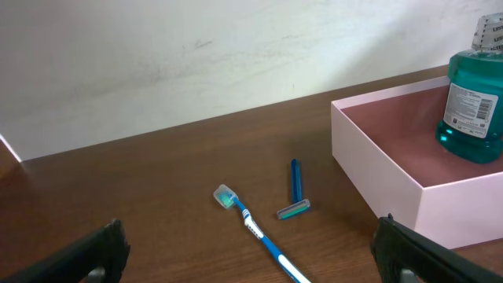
[request] If you extend the line from the blue toothbrush @ (225, 196) through the teal mouthwash bottle @ (470, 126) beyond the teal mouthwash bottle @ (470, 126), does it keep heading left or right horizontally?
[reply] right
[request] Suppose the blue toothbrush @ (225, 196) gets carried past the teal mouthwash bottle @ (470, 126) to its far side. Would it go left or right across the image?
[reply] right
